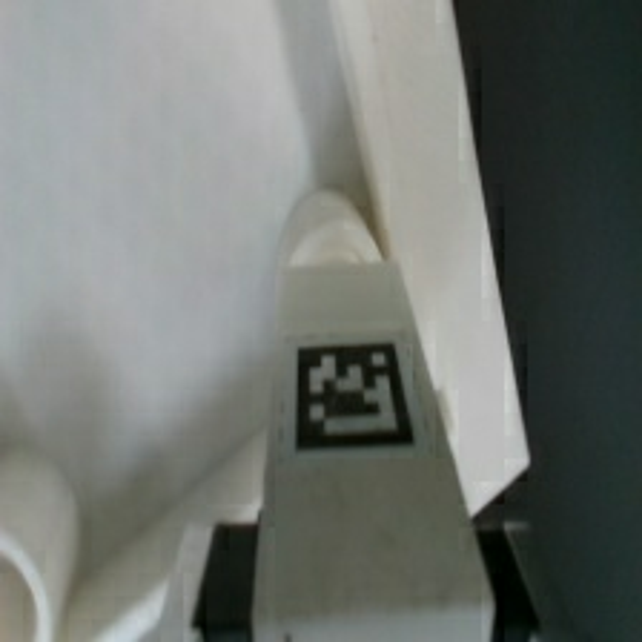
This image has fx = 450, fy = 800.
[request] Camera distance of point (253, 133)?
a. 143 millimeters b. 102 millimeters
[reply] a
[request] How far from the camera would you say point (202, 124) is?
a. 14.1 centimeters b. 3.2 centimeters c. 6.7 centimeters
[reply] a
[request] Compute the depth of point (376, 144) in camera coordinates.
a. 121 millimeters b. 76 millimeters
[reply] a
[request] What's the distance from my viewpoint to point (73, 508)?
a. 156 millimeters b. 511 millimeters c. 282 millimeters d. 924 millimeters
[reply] a
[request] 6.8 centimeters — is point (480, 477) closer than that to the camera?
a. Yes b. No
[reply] b
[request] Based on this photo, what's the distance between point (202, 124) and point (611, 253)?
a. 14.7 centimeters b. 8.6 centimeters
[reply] a
